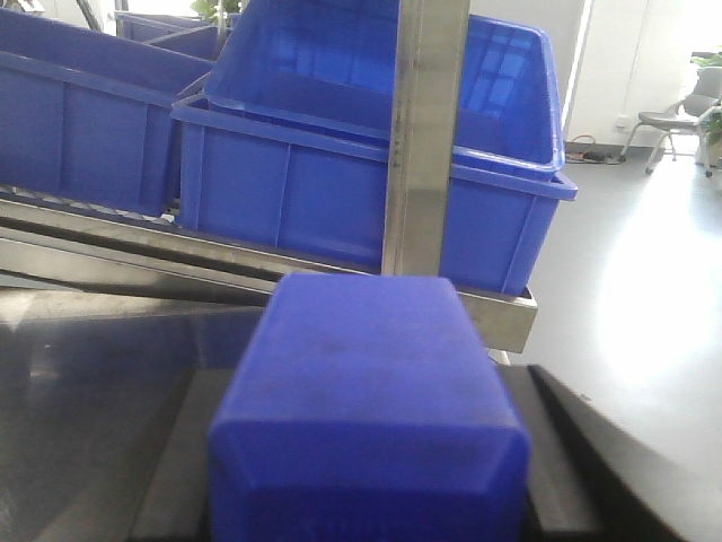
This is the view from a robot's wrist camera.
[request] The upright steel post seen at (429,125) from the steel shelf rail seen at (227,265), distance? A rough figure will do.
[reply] The distance from the upright steel post seen at (429,125) to the steel shelf rail seen at (227,265) is 0.30 m.
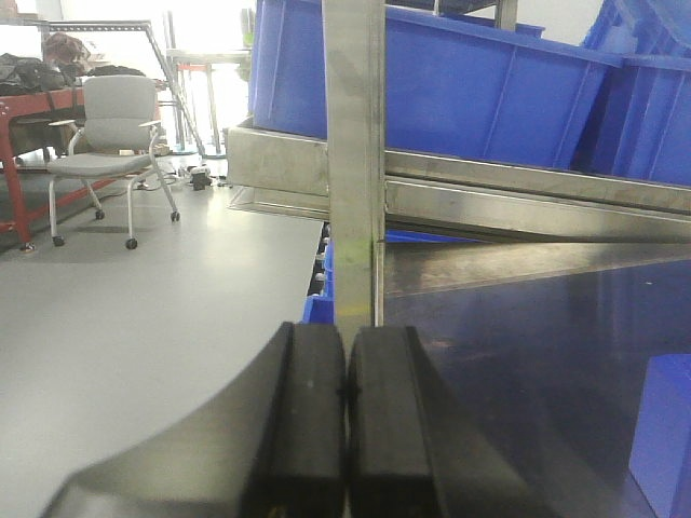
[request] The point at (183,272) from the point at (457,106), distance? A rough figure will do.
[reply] The distance from the point at (183,272) to the point at (457,106) is 1.90 m.
